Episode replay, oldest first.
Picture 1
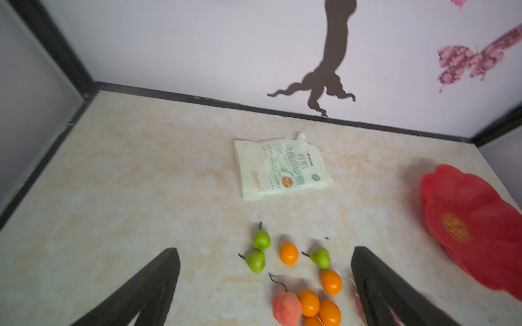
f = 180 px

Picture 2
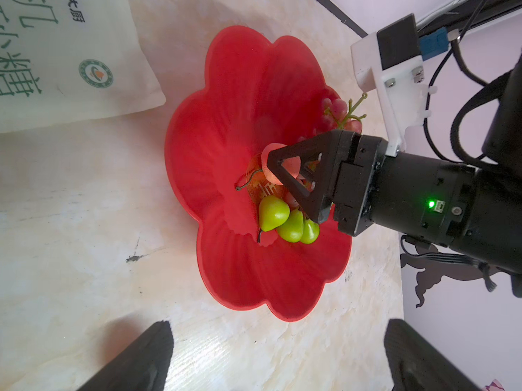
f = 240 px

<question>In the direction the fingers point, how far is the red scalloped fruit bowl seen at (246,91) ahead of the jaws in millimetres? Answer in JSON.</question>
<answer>{"answer_mm": 184}</answer>
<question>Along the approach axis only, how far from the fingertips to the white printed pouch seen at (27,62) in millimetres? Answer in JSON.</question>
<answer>{"answer_mm": 88}</answer>
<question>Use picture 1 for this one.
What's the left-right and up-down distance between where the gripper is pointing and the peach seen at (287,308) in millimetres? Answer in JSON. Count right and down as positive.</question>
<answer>{"right_mm": 35, "down_mm": 209}</answer>
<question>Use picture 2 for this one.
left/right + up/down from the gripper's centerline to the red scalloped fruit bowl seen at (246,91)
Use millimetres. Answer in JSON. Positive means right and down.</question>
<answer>{"right_mm": -26, "down_mm": -73}</answer>
